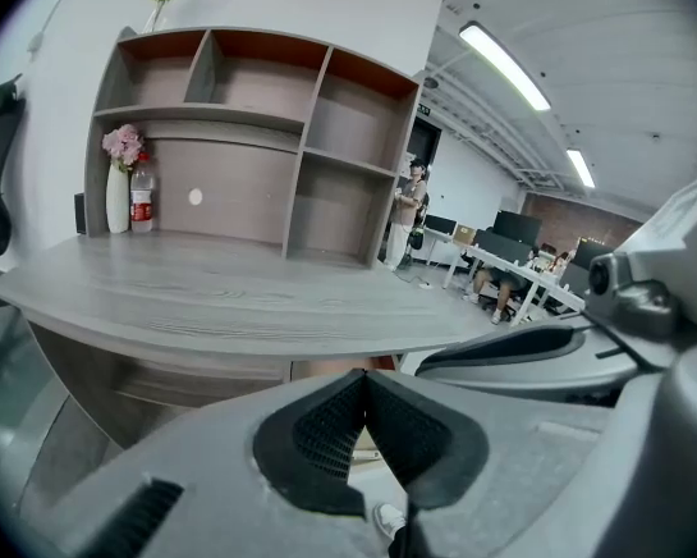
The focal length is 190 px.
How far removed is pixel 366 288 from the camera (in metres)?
0.435

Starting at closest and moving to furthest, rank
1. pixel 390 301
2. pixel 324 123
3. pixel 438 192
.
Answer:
pixel 390 301 < pixel 324 123 < pixel 438 192

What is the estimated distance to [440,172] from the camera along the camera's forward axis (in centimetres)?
322.5

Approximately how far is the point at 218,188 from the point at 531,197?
20.335 ft

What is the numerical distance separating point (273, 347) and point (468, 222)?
4700 millimetres

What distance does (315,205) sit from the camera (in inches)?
22.67

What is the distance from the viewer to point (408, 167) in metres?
3.168

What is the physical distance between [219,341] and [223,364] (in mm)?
77

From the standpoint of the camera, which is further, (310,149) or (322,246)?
(322,246)

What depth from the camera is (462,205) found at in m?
3.579

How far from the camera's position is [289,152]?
19.30 inches

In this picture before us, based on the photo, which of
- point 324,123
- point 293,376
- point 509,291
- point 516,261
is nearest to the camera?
point 293,376

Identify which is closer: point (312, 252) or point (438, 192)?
point (312, 252)

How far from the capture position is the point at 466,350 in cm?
10.3

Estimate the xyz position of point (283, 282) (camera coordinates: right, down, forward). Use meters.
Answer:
(-0.130, 0.006, 0.377)

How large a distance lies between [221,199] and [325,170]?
1.055ft

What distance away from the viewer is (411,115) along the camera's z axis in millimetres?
415

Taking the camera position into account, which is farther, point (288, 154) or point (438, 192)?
point (438, 192)

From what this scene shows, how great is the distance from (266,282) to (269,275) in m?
0.029

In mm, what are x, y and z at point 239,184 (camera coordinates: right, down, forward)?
(-321, -273, 498)

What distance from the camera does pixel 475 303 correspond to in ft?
8.164

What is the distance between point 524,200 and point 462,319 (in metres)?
4.601

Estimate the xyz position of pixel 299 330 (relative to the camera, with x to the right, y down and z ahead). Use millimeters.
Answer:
(-68, 72, 261)
